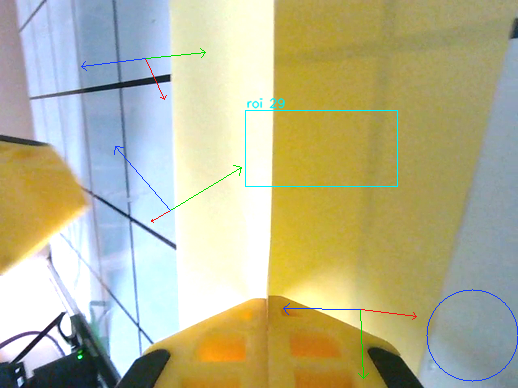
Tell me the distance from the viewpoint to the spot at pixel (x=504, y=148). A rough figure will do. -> The spot at pixel (x=504, y=148) sits about 0.07 m away.
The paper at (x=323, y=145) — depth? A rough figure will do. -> 0.11 m from the camera.
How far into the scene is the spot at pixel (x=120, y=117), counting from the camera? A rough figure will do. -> Somewhere near 0.24 m.
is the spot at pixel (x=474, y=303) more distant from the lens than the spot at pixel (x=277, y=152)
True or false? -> false
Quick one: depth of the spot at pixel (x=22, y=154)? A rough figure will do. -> Estimated at 0.12 m.
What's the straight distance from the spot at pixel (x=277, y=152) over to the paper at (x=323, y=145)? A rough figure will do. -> Best guess: 0.02 m.
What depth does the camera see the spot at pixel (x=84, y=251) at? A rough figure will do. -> It's about 0.38 m away.
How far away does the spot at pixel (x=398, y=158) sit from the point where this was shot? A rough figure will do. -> The spot at pixel (x=398, y=158) sits about 0.09 m away.
